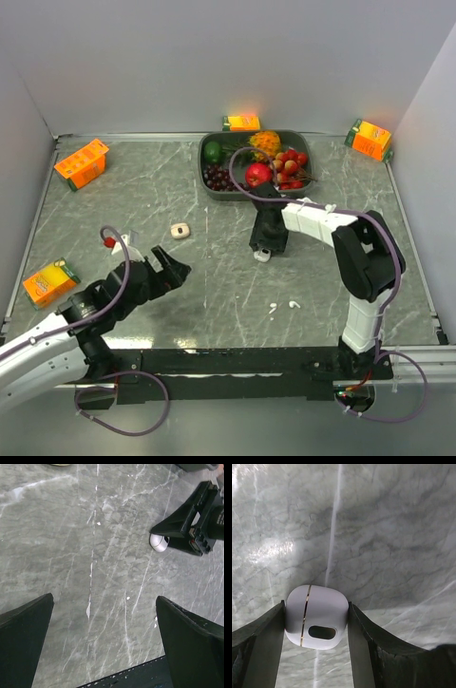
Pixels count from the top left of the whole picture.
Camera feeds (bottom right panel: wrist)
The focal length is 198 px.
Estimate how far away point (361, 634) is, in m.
0.09
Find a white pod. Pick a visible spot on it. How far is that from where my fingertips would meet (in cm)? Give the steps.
Where the fingertips would meet: at (316, 607), depth ≈ 14.9 cm
White pod: at (317, 623), depth ≈ 13.1 cm
Forward = object depth - fingertip depth = 13.1 - 14.9 = -1.8 cm
Right of the fingertips ≈ 0.1 cm
Down from the fingertips ≈ 0.8 cm
Distance = √(forward² + right² + down²) = √((-1.8)² + 0.1² + 0.8²) = 2.0 cm
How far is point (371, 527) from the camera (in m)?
0.11
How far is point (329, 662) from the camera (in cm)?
19.6
